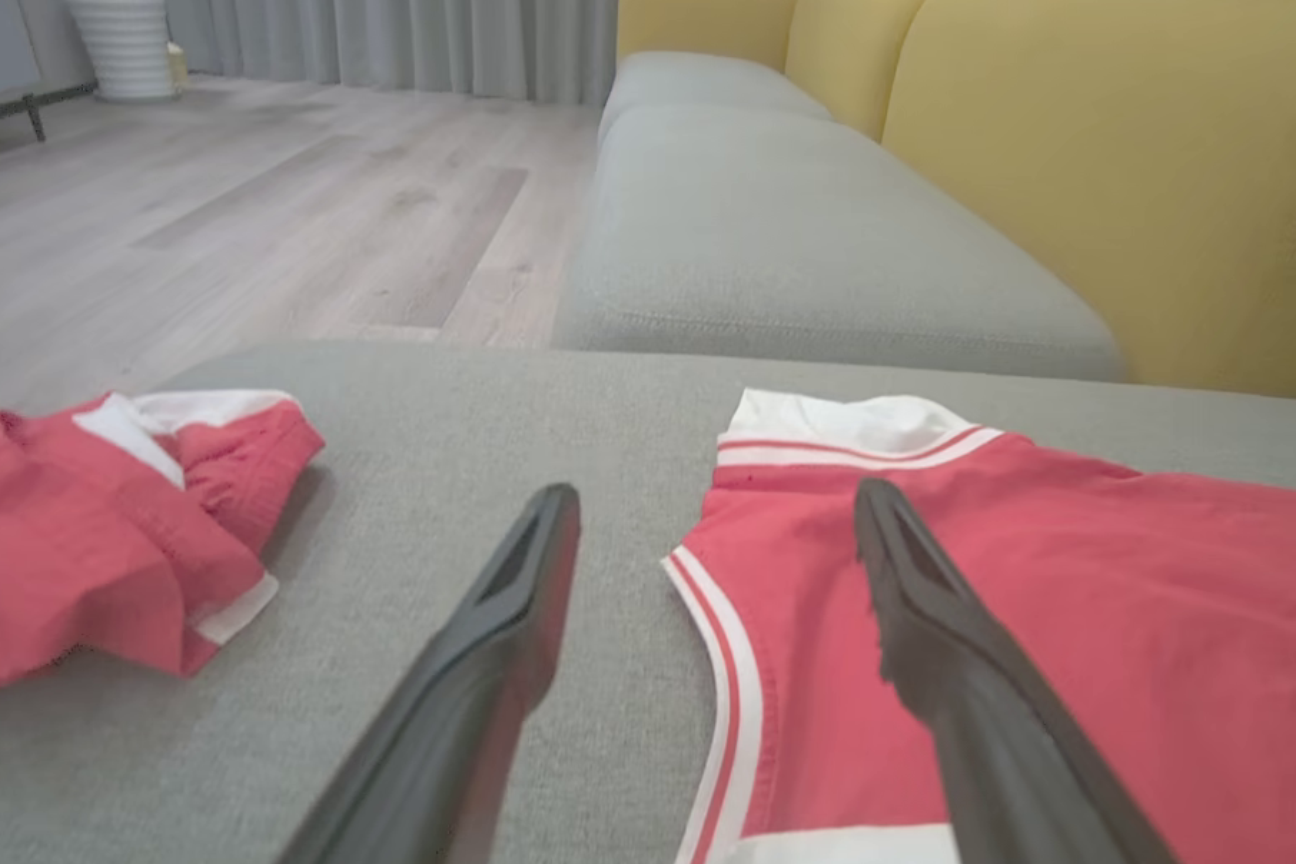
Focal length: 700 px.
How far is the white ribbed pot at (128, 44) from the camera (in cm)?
248.5
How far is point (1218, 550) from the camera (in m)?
0.314
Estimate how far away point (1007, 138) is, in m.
1.019
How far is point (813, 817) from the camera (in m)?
0.208
